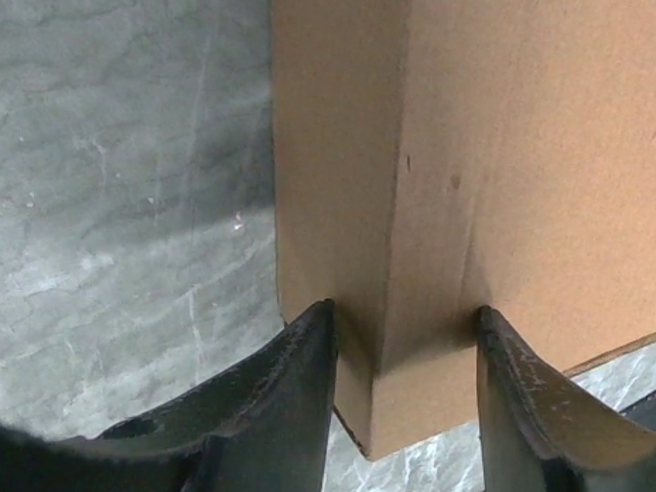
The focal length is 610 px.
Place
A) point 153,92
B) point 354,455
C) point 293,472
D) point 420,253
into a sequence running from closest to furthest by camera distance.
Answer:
point 293,472
point 420,253
point 153,92
point 354,455

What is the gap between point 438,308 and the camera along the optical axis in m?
0.132

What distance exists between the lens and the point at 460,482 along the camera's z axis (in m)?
0.304

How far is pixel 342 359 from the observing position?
149mm

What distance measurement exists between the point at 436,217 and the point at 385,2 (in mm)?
41

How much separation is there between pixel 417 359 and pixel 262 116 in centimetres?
7.3

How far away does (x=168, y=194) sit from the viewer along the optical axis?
0.162 m

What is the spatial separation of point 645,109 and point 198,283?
125mm

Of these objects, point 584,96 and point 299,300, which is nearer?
point 584,96

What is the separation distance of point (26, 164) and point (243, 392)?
0.083m

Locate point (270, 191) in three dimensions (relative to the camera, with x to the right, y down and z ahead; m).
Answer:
(-0.015, -0.015, 0.173)

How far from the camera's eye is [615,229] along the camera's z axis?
146mm

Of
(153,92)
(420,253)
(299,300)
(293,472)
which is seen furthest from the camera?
(299,300)

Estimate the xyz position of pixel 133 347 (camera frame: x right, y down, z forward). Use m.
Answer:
(-0.053, 0.028, 0.181)

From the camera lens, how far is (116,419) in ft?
0.629

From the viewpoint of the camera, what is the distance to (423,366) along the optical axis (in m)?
0.140

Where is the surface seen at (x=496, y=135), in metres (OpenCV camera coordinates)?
(0.033, -0.021, 0.114)

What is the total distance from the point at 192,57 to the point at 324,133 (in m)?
0.038

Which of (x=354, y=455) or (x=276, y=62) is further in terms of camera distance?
(x=354, y=455)

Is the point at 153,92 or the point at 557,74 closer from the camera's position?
the point at 557,74

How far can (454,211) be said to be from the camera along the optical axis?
0.393 ft

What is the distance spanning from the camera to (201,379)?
19.7 centimetres
